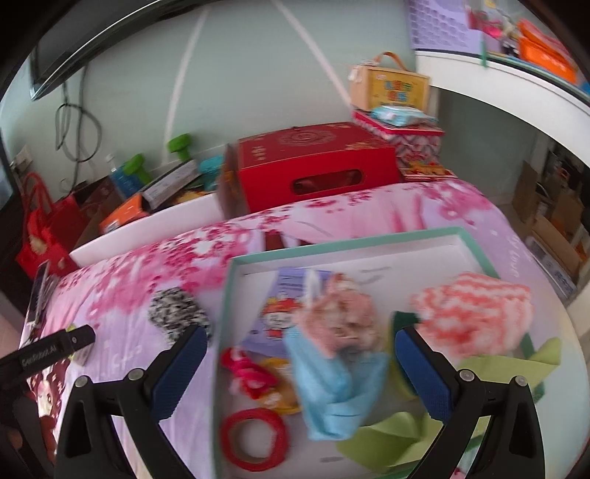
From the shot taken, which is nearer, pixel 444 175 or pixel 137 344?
pixel 137 344

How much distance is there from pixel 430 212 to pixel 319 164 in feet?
0.744

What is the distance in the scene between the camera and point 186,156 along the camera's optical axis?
1.732ft

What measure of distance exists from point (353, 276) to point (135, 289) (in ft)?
1.018

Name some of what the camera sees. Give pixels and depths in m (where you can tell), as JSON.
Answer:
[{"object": "light blue cloth", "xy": [332, 391], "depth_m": 0.131}, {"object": "teal-rimmed tray", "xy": [229, 295], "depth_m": 0.240}, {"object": "red ring", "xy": [254, 439]}, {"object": "red box", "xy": [313, 166], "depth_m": 0.414}, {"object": "purple packet", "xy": [284, 306], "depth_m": 0.216}]

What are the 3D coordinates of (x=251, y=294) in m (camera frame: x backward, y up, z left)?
(-0.248, -0.039, 0.053)

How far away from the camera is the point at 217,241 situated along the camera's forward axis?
323 millimetres

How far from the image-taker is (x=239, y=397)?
17.0cm

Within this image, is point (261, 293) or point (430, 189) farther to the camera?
point (430, 189)

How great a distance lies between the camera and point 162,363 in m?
0.068

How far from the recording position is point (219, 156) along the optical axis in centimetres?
55.6

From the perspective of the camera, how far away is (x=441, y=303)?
0.479ft

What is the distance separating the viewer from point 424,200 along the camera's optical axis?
323mm

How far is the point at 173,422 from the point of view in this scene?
15.3 centimetres

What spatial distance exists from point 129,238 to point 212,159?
1.022ft

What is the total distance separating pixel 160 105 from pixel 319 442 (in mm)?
757

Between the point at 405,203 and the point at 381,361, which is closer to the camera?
the point at 381,361

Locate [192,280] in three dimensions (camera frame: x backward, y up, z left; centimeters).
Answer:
(-27.6, -2.7, 14.1)
